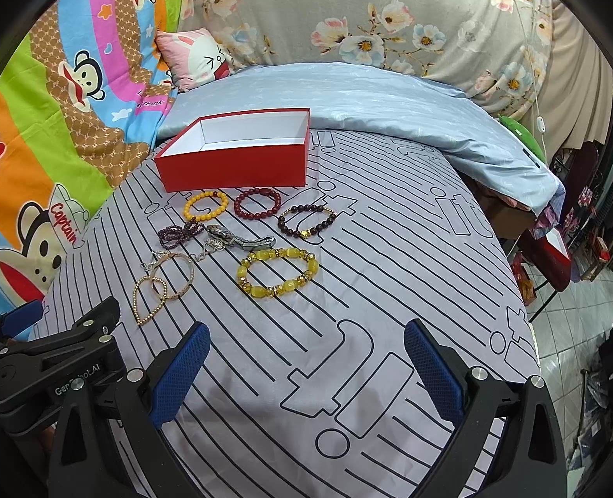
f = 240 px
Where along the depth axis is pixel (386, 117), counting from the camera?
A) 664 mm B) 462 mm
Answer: B)
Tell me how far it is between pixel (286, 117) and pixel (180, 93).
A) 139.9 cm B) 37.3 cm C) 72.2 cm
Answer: C)
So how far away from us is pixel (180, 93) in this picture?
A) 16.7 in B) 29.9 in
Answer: B)
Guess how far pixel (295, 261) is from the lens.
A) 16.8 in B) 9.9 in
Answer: B)
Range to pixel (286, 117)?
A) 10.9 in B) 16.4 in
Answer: B)
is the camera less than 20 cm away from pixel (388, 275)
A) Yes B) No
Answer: B)
